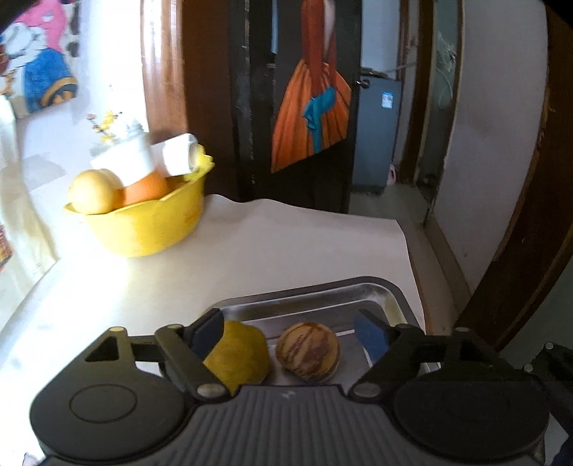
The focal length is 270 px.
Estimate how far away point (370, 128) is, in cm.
148.8
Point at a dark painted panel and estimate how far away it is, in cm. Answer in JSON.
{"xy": [288, 36], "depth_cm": 55.1}
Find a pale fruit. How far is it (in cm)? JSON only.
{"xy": [95, 189], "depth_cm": 22.1}
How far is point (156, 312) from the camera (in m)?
0.256
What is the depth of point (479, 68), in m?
0.745
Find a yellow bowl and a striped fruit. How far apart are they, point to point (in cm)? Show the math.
Yellow bowl: pixel (143, 222), depth ≈ 26.5 cm
Striped fruit: pixel (309, 352), depth ≈ 17.8 cm
Difference in the image plane ≈ 20.5 cm
Depth difference = 26.5 - 17.8 = 8.7 cm
Straight-line distance = √(difference in the image plane² + depth difference²) = √(20.5² + 8.7²) = 22.3 cm
